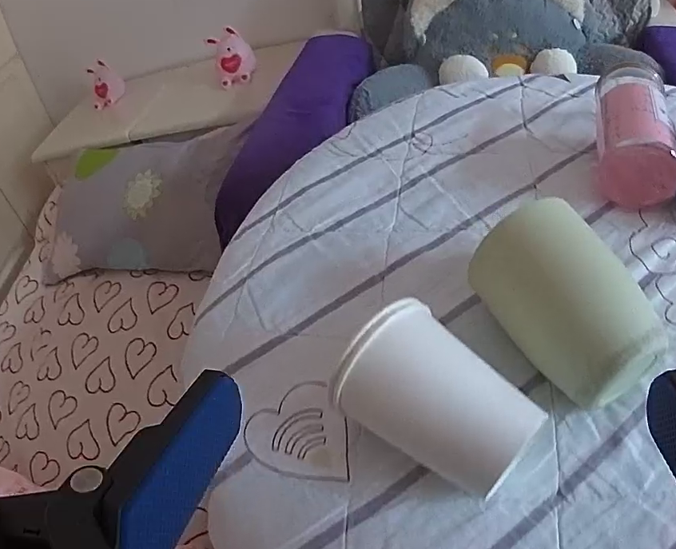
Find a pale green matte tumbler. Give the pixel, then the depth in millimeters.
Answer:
(564,303), 224 millimeters

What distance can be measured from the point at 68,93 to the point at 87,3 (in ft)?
1.331

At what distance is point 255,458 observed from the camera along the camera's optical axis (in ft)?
0.908

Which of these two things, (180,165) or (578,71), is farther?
(180,165)

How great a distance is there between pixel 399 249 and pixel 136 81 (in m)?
1.513

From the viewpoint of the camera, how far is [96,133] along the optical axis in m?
1.318

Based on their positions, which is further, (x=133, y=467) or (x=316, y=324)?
(x=316, y=324)

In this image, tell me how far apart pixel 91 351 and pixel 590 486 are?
1037mm

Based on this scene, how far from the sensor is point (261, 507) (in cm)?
25.7

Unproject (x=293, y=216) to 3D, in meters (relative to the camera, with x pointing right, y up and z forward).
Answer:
(-0.038, 0.047, 0.412)

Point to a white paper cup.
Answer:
(440,407)

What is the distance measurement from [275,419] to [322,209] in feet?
0.613

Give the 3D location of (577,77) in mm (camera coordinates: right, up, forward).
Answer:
(257, 217, 463)

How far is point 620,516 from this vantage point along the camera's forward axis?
0.645 ft

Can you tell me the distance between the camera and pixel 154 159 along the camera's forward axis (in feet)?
3.663

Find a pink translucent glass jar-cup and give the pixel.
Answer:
(638,143)

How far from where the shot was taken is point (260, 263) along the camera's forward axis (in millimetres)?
382

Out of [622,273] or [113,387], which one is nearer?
[622,273]

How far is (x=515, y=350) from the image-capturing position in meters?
0.278

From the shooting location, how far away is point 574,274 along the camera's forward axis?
0.746 feet
